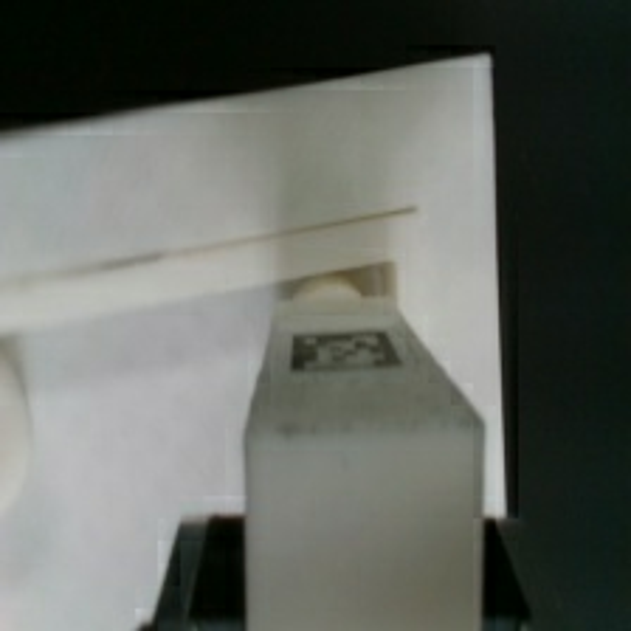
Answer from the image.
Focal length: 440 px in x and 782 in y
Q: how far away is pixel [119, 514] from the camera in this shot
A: 0.153 meters.
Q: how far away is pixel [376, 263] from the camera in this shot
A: 0.121 meters.
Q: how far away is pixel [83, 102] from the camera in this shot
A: 0.142 meters.
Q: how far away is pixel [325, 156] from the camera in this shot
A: 0.118 meters.
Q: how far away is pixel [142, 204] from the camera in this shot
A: 0.119 meters.
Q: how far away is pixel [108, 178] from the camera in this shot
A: 0.118 meters.
